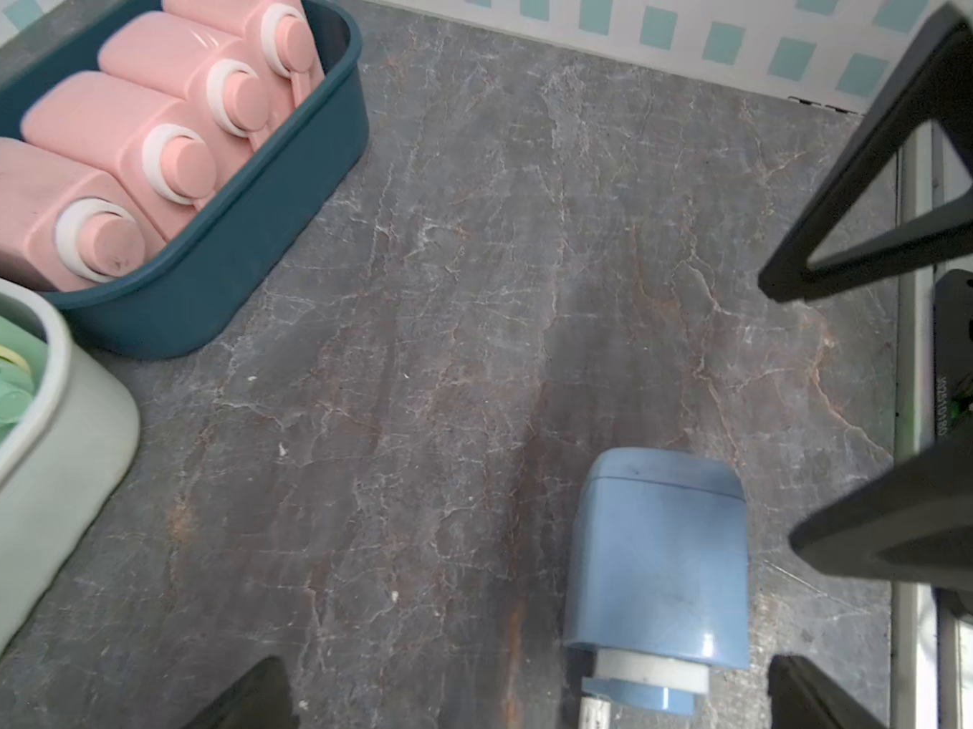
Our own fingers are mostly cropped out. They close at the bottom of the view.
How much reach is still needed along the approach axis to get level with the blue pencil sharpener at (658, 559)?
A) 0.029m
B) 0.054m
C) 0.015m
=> B) 0.054m
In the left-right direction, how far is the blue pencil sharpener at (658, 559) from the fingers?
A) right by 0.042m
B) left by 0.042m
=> A) right by 0.042m
